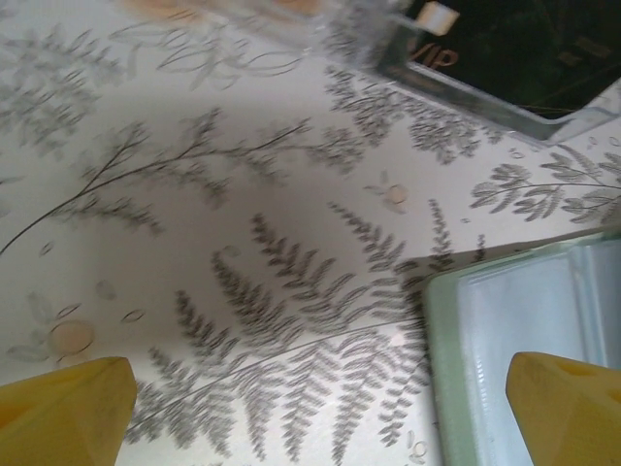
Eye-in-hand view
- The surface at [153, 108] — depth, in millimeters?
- Around 128 millimeters.
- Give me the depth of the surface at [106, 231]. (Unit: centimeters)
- Around 12.5 centimeters.
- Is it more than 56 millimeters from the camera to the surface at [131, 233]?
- Yes.
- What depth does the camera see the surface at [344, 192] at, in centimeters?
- Around 14.6 centimeters.
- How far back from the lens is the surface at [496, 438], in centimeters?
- Around 16.3 centimeters.
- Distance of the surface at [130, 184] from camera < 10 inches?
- Yes.
